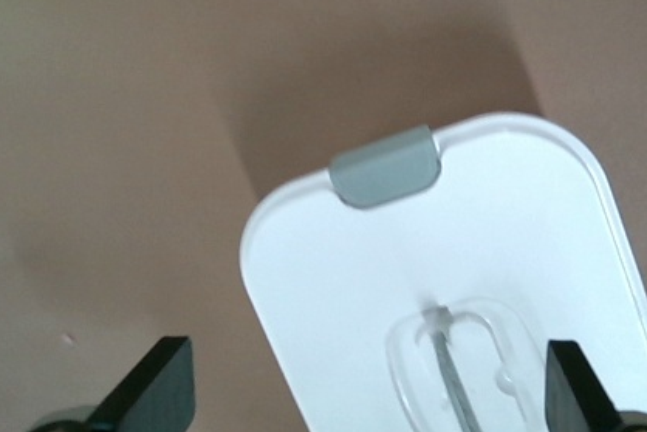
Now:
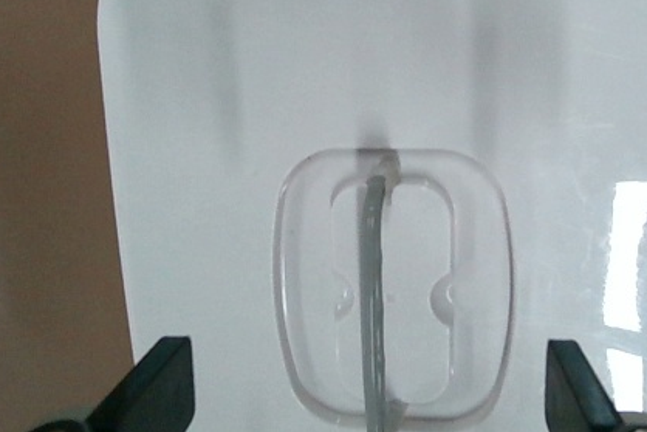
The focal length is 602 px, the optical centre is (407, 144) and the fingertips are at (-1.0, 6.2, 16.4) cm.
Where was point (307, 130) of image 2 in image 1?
[388, 310]
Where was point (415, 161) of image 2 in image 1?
[458, 307]
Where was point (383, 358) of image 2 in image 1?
[477, 425]
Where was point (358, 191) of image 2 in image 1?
[430, 334]
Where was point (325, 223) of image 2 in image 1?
[417, 357]
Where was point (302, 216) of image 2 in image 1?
[402, 357]
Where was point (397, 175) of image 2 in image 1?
[449, 319]
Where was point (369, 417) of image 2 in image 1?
out of view
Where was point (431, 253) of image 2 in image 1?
[485, 356]
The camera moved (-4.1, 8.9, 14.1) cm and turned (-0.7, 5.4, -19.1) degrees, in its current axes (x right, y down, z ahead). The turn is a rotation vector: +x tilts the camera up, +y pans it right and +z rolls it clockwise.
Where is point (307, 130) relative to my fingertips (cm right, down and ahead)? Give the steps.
Match in image 1: (388, 310)
Lens distortion: small
Without the rotation = (388, 310) rotated by (0.7, -5.4, 19.1) degrees = (279, 279)
Shift in y = 279 - 130 = 149 px
Pixels from centre = 279 - 144 = 135 px
Depth = (focal length × move down - pixels from centre × move ahead) / shift = (602 × 8.9 - 135 × 14.1) / 149 = (5357.8 - 1903.5) / 149 = 3454.3 / 149 = 23.2 cm
Right of the camera = (x - centre x) × depth / focal length = (307 - 407) × 23.2 / 602 = -3.9 cm
Down from the camera = (y - centre y) × depth / focal length = (130 - 144) × 23.2 / 602 = -0.5 cm
Offset = (right, down, depth) - fingertips = (-3.9, -0.5, 23.2) - (-1.0, 6.2, 16.4) = (-2.9, -6.7, 6.8) cm
If I closed now, would that point be between the fingertips? no
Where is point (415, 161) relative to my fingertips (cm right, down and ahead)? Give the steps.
Match in image 1: (458, 307)
Lens distortion: small
Without the rotation = (458, 307) rotated by (0.7, -5.4, 19.1) degrees = (347, 298)
Shift in y = 298 - 161 = 137 px
Pixels from centre = 298 - 144 = 154 px
Depth = (focal length × move down - pixels from centre × move ahead) / shift = (602 × 8.9 - 154 × 14.1) / 137 = (5357.8 - 2171.4) / 137 = 3186.4 / 137 = 23.3 cm
Right of the camera = (x - centre x) × depth / focal length = (415 - 407) × 23.3 / 602 = 0.3 cm
Down from the camera = (y - centre y) × depth / focal length = (161 - 144) × 23.3 / 602 = 0.7 cm
Offset = (right, down, depth) - fingertips = (0.3, 0.7, 23.3) - (-1.0, 6.2, 16.4) = (1.3, -5.5, 6.9) cm
If I closed now, would that point be between the fingertips? no
